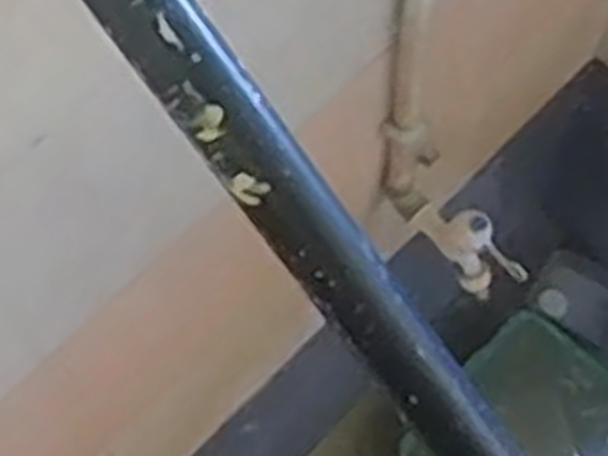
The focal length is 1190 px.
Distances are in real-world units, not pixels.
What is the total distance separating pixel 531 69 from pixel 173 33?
125.1cm

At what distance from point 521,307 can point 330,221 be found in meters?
1.719

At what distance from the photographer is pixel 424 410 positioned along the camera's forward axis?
11.03 inches

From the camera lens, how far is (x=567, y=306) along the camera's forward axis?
6.349 ft

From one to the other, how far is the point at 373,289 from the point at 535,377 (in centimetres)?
153.5

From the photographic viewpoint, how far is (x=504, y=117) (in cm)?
148.5

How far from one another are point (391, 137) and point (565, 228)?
2.863 ft

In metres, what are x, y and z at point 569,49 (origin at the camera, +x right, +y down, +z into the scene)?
(0.322, -0.216, 1.429)

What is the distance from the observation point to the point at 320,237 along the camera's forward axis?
0.260m

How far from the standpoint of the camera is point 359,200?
4.071 ft

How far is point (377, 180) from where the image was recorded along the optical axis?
121.5 cm

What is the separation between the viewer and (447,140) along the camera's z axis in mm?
1503

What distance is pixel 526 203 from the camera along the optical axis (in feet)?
6.241

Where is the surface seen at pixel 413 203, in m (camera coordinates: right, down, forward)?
(0.113, -0.025, 1.221)

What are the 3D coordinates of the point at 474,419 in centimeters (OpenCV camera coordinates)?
(4.1, 4.6, 28.4)

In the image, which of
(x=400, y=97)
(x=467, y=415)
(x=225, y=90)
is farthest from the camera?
(x=400, y=97)

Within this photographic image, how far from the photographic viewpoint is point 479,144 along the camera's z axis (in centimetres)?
149.3

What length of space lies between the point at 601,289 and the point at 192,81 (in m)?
1.775

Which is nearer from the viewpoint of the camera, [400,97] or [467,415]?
[467,415]

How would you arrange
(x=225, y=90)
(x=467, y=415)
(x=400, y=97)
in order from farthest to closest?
(x=400, y=97), (x=467, y=415), (x=225, y=90)

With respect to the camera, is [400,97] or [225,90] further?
[400,97]
